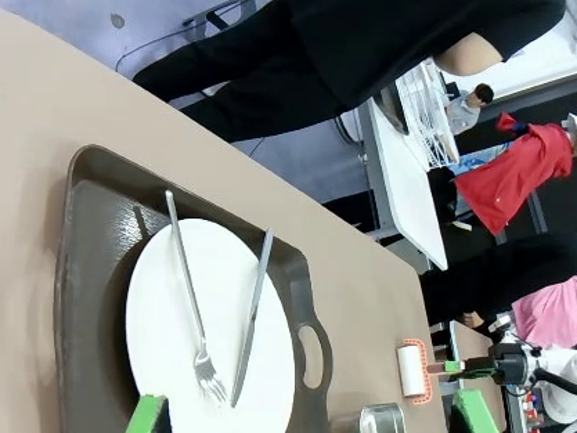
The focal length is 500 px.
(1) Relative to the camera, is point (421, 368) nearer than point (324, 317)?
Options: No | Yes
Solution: No
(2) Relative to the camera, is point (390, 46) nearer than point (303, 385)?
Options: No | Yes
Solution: No
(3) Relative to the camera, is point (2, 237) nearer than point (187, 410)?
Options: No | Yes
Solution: Yes
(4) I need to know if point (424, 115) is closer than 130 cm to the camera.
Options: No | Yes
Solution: No
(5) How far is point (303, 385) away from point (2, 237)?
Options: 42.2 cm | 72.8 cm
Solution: 42.2 cm
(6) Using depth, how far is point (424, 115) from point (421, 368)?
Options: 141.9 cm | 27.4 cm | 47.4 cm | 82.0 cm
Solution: 141.9 cm
